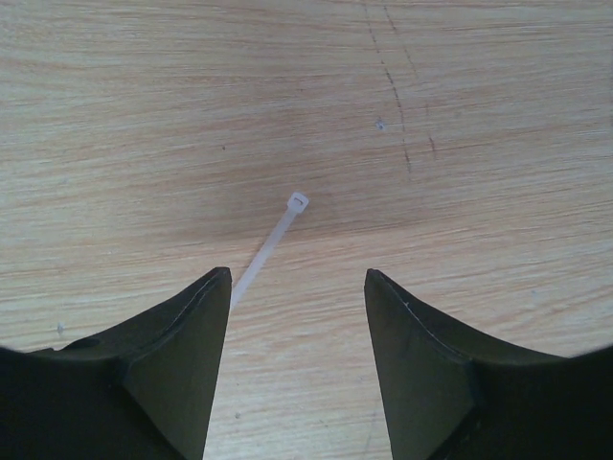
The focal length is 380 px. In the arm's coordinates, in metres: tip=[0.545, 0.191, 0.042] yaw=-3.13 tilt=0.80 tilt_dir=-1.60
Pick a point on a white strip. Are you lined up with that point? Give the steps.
White strip: pixel (299, 201)
Where the gripper would land if lowered straight down: (295, 267)
Offset right in the picture ≈ 0.002 m
Offset up in the picture ≈ 0.030 m
Picture right, in the arm's axes = (cos(yaw), sin(yaw)) = (cos(-3.13), sin(-3.13)) = (-1.000, -0.012)
Picture up, in the arm's axes = (-sin(yaw), cos(yaw)) = (0.012, -1.000)
Move = offset right × picture right + offset up × picture up = 0.002 × (-1.000, -0.012) + 0.030 × (0.012, -1.000) = (-0.002, -0.030) m
Target = tip + move = (0.545, 0.191) + (-0.002, -0.030) = (0.543, 0.161) m
Length of the move = √((-0.002)² + (-0.030)²) = 0.030 m
Lined up (within 0.02 m)? 0.030 ≥ 0.02, so no
